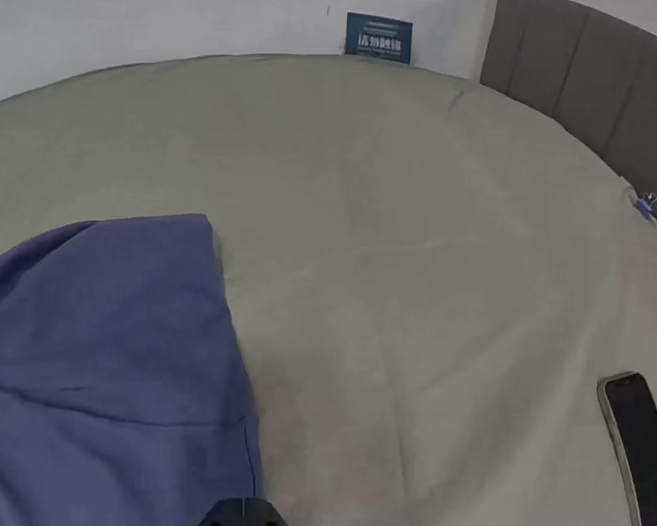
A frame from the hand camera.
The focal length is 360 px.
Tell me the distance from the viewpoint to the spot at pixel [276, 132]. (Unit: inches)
About 15 in.
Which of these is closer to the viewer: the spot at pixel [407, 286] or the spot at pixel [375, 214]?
The spot at pixel [407, 286].
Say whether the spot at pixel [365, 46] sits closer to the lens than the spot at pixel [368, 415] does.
No.
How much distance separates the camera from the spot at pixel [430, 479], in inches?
About 6 in.
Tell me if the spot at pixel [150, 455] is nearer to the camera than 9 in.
Yes.
